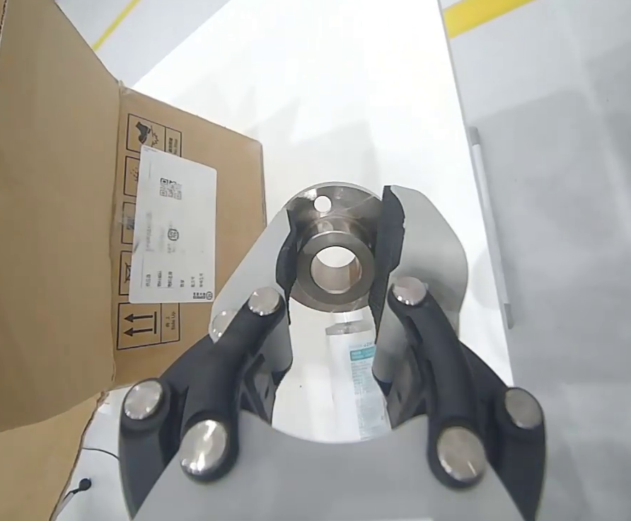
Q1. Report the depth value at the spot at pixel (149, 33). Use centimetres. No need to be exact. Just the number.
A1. 202

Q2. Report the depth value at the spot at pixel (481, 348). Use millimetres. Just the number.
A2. 234

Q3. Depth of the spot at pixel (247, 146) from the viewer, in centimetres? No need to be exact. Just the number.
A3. 38

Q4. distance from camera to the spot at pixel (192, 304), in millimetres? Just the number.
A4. 304

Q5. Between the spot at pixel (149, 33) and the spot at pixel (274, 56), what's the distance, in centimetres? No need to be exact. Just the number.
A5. 224

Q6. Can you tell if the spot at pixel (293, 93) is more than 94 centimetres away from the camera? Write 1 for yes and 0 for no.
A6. 0

